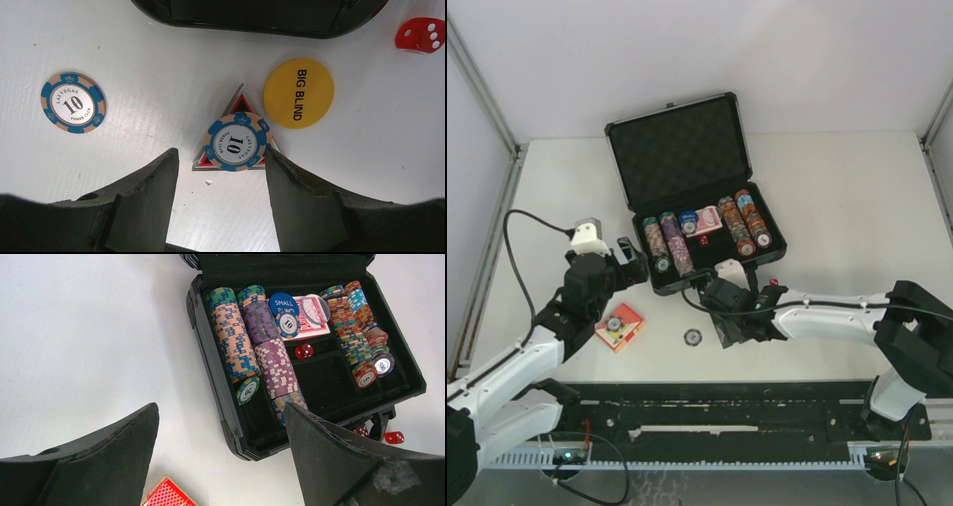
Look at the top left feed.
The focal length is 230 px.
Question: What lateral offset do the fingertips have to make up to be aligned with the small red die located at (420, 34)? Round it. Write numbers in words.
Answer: eleven centimetres right

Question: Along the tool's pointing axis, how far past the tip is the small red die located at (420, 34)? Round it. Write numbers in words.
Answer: four centimetres

